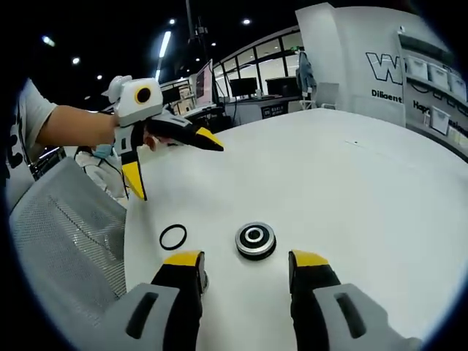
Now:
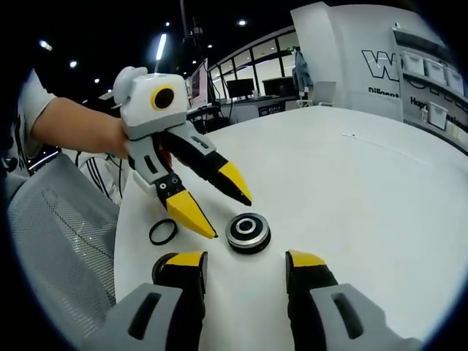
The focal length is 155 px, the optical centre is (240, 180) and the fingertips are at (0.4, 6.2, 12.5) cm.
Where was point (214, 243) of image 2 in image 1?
[222, 249]
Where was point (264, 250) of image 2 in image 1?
[270, 256]
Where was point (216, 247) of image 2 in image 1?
[225, 253]
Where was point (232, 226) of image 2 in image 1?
[242, 234]
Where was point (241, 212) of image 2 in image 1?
[249, 220]
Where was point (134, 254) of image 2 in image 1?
[145, 258]
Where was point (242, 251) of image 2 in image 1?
[250, 257]
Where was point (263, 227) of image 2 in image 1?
[270, 236]
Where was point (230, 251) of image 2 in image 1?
[239, 257]
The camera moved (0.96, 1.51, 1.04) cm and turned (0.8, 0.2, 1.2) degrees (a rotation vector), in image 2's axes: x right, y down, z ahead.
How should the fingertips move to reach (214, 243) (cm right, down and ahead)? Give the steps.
In image 1: (222, 249)
Lens distortion: too large to triangulate
Depth by eye ≈ 15.4 cm
Right of the camera ≈ -2.7 cm
Down from the camera ≈ 6.8 cm
From the fingertips = (right, down, depth) − fingertips = (-2.7, 6.8, 15.4) − (0.4, 6.2, 12.5) = (-3.1, 0.6, 2.9) cm
Would the fingertips close on that exact spot? no
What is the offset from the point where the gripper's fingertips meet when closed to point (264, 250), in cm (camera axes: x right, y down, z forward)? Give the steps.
In image 1: (270, 256)
Lens distortion: small
With the camera's turn undone = (270, 256) rotated by (-0.8, -0.2, -1.2) degrees = (271, 258)
Parallax in y = 258 − 250 = 8 px, too small to triangulate
Depth by eye ≈ 13.6 cm
Right of the camera ≈ 2.3 cm
Down from the camera ≈ 6.7 cm
From the fingertips = (right, down, depth) − fingertips = (2.3, 6.7, 13.6) − (0.4, 6.2, 12.5) = (1.9, 0.5, 1.1) cm
Would the fingertips close on that exact spot? maybe
